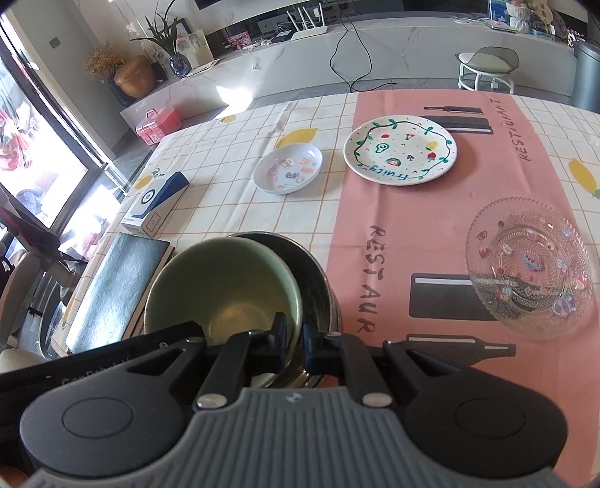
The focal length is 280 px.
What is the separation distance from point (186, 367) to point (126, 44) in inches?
92.94

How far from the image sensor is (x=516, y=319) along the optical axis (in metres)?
0.17

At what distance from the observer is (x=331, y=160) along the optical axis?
35.1 cm

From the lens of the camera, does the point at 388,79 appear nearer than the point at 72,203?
Yes

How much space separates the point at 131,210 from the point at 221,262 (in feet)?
1.12

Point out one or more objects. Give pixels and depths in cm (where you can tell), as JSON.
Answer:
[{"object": "stool", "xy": [486, 68], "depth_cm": 73.0}, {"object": "clear glass plate", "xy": [529, 263]}, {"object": "metal bowl", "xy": [315, 274], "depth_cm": 15.2}, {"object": "black notebook", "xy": [116, 285], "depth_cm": 32.3}, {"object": "pink placemat", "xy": [413, 233], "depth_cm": 25.4}]

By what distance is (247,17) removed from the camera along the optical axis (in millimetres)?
1205

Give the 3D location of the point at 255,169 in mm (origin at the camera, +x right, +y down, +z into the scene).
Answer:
(-53, -113, 364)

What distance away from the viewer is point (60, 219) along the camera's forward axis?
1.65 metres

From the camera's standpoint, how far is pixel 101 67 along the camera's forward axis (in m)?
1.33

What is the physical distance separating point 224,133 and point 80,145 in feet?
7.04

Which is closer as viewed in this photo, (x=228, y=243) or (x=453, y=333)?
(x=228, y=243)

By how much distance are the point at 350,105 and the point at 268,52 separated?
115.8 centimetres

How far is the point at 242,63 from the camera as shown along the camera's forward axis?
1.28 metres

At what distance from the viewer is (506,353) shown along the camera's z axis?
6.53 inches

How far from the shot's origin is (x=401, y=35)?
94.7 centimetres

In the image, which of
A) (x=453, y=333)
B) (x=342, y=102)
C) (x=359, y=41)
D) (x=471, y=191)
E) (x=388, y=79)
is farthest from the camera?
(x=388, y=79)

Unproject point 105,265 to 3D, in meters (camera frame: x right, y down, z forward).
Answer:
(-0.288, 0.019, 0.356)
